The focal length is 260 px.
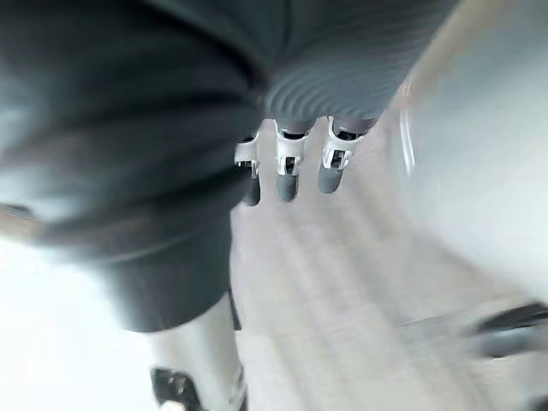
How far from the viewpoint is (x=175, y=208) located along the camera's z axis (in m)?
0.057

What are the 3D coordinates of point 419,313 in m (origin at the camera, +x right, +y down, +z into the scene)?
(0.305, 0.199, 0.524)

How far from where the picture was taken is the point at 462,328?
1.611 ft

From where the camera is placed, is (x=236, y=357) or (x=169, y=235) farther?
(x=236, y=357)

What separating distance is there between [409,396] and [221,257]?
0.664 meters

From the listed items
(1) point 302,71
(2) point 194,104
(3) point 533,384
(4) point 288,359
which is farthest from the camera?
(4) point 288,359

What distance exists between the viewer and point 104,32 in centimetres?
3.8

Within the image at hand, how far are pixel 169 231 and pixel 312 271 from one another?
596mm

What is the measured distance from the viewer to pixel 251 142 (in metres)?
0.137

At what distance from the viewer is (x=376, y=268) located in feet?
1.835

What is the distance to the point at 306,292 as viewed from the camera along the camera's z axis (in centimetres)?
63.3

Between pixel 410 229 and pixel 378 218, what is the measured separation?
0.213 ft

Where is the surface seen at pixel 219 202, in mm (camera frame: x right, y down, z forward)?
(-12, -3, 64)

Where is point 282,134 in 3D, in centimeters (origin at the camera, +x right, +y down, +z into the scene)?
(0.8, -4.5, 14.5)

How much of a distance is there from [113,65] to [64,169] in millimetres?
20

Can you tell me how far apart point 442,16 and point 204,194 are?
75 mm

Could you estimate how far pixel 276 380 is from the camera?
680 millimetres

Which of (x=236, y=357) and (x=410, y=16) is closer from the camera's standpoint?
(x=410, y=16)

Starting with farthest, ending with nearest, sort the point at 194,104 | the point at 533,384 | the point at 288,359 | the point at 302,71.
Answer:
1. the point at 288,359
2. the point at 533,384
3. the point at 302,71
4. the point at 194,104

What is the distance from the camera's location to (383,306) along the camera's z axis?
554 mm

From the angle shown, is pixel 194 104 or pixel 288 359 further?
pixel 288 359

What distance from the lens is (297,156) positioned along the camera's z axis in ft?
0.535

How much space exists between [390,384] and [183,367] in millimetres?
644
